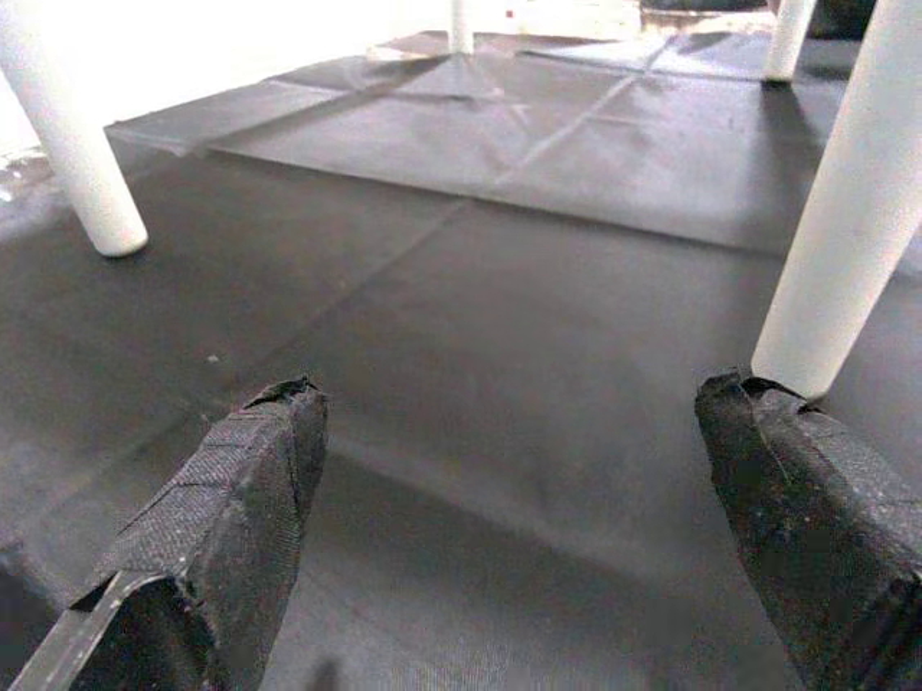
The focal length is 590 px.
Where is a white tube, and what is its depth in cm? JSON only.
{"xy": [81, 157], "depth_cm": 31.0}
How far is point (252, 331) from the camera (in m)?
0.28
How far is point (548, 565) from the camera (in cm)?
17.1
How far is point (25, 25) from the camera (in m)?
0.27
